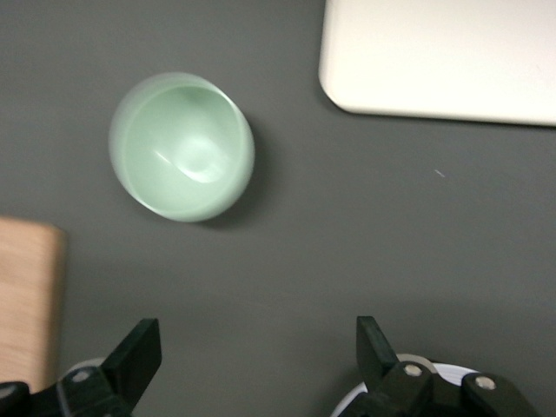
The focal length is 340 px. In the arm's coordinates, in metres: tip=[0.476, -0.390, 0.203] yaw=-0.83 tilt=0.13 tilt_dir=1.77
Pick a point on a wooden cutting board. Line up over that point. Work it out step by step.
Wooden cutting board: at (31, 247)
Where the gripper would land: (292, 263)
Offset right in the picture: about -0.307 m
Offset up in the picture: about 0.021 m
Picture right, in the arm's axes = (cos(yaw), sin(yaw)) = (cos(-0.83), sin(-0.83)) = (0.675, -0.738)
Picture up, in the arm's axes = (-sin(yaw), cos(yaw)) = (0.738, 0.675)
Move = offset right * picture right + offset up * picture up = -0.307 * (0.675, -0.738) + 0.021 * (0.738, 0.675) = (-0.192, 0.241) m
Goal = tip + move = (0.476, -0.390) + (-0.192, 0.241) = (0.284, -0.149) m
Distance to move = sqrt((-0.192)^2 + 0.241^2) = 0.308 m
Lined up before the move (within 0.02 m)? 0.308 >= 0.02, so no
